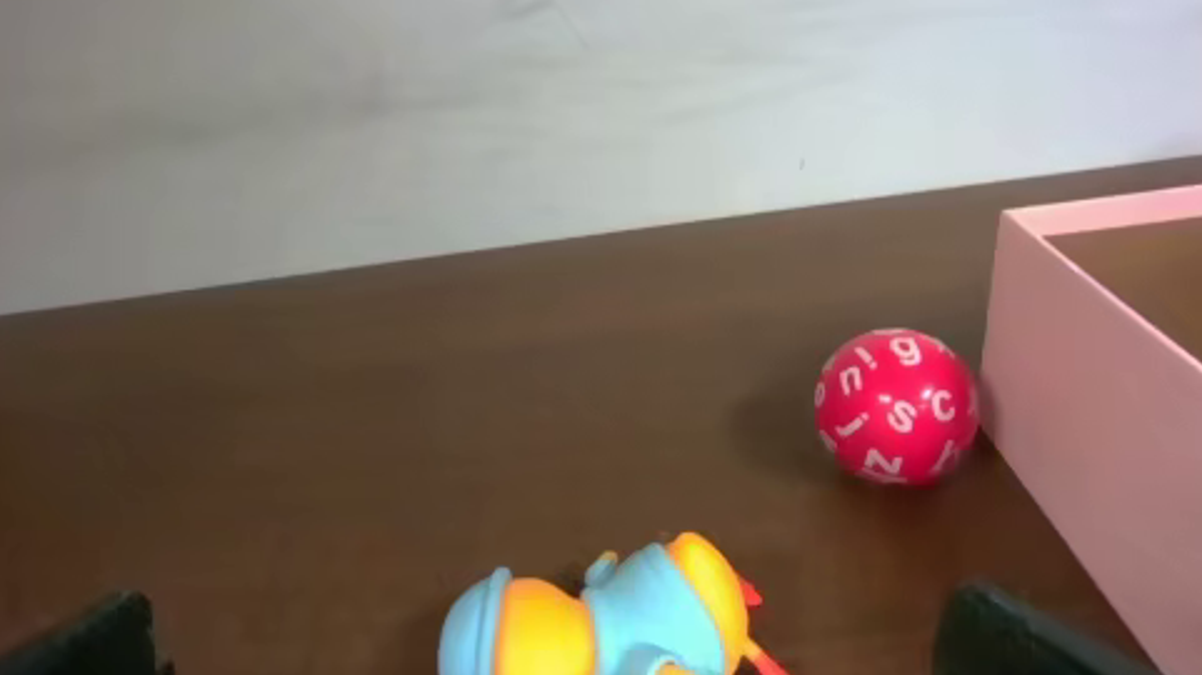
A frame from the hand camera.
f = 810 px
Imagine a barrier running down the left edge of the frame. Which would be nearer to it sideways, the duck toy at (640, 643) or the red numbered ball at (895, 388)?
the duck toy
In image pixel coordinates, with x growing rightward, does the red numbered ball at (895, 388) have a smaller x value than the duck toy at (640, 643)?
no
